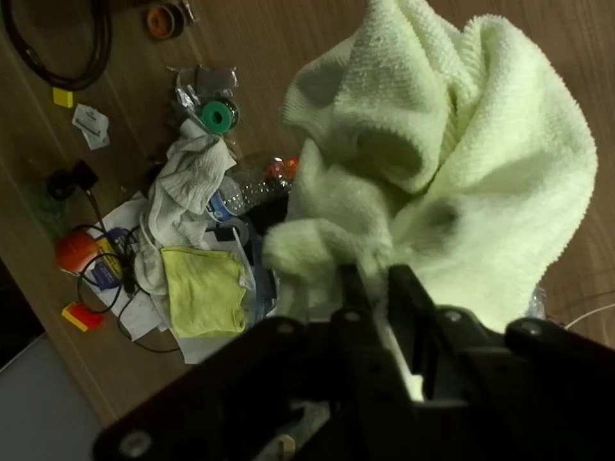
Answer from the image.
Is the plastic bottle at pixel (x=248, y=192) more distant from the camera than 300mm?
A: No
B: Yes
B
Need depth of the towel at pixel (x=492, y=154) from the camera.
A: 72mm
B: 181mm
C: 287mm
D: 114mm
B
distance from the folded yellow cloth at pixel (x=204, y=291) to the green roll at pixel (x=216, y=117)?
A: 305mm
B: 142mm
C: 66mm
A
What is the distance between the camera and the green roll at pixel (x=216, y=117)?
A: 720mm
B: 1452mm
A
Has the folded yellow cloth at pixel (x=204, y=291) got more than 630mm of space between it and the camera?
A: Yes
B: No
A
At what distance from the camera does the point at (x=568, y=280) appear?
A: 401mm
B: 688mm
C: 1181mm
B
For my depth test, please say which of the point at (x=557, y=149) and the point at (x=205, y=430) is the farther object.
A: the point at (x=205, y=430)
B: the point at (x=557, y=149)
B
